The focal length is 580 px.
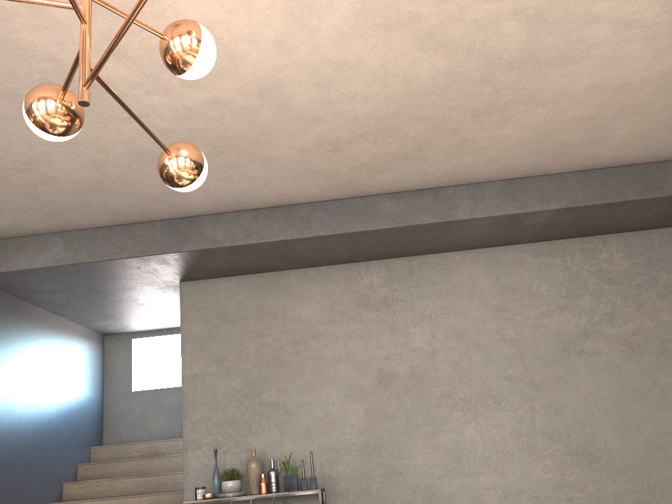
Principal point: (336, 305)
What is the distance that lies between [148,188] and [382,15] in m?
2.22

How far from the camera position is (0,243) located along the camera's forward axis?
15.8 feet

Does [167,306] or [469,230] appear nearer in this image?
[469,230]

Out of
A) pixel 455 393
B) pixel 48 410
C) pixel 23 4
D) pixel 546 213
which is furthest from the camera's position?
pixel 48 410

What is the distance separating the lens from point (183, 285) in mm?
5384

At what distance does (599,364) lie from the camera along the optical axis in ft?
16.1

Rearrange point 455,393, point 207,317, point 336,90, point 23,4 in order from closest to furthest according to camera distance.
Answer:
point 23,4 < point 336,90 < point 455,393 < point 207,317

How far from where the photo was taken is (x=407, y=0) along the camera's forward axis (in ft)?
8.87

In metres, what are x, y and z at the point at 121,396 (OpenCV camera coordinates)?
(-2.54, 1.08, 6.87)

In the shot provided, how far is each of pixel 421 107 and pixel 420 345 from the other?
7.19ft

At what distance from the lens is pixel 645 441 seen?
4737 mm

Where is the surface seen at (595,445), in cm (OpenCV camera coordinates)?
(213, 116, 476)

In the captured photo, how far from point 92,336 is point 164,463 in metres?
1.80

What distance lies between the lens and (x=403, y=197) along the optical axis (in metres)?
4.64

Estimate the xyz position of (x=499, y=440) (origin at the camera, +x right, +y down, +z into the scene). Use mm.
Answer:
(1357, 1128, 4824)

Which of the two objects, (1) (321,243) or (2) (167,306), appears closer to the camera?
(1) (321,243)

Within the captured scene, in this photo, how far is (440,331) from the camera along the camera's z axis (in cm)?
510

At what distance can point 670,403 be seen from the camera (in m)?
4.80

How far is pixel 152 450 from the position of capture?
21.0ft

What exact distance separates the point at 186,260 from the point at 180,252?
0.58ft

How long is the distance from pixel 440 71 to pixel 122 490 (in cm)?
485

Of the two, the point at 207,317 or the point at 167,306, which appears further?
the point at 167,306

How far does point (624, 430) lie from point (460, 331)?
1547mm
